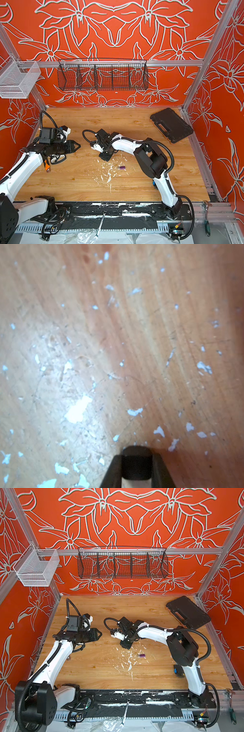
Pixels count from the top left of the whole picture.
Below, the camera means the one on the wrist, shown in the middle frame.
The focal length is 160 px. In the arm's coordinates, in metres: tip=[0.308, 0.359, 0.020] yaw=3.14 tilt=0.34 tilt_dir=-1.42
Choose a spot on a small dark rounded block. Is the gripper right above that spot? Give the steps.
Small dark rounded block: at (136, 467)
Going straight down, the gripper lands at: (138, 464)
Gap right in the picture ~ -0.001 m
Gap up in the picture ~ 0.001 m
Picture right, in the arm's axes = (cos(yaw), sin(yaw)) = (cos(3.14), sin(3.14)) = (-1.000, 0.002)
Picture up, in the arm's axes = (-sin(yaw), cos(yaw)) = (-0.002, -1.000)
Move = gap right * picture right + gap up * picture up = -0.001 * (-1.000, 0.002) + 0.001 * (-0.002, -1.000) = (0.001, -0.001) m
Goal = tip + move = (0.308, 0.359) + (0.001, -0.001) = (0.309, 0.358) m
Distance to move = sqrt(0.001**2 + (-0.001)**2) = 0.001 m
Lined up (within 0.02 m)? 0.001 < 0.02, so yes
